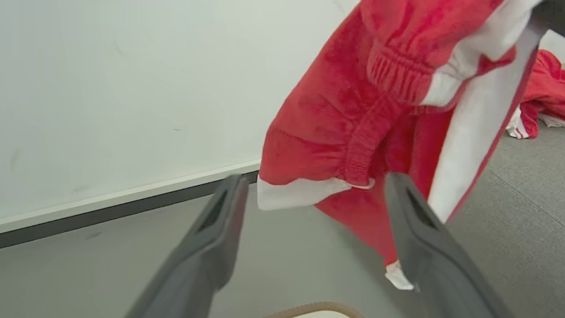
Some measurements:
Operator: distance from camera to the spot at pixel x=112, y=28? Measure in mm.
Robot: 569 mm
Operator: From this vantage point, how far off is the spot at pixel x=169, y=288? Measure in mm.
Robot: 72 mm
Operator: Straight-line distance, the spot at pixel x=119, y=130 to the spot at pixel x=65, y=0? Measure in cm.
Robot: 23.7 cm
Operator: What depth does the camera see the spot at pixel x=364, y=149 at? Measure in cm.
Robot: 17.7 cm
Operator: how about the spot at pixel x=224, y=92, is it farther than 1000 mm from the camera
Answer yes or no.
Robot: No
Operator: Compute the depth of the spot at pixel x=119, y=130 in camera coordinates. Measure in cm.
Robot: 67.2 cm
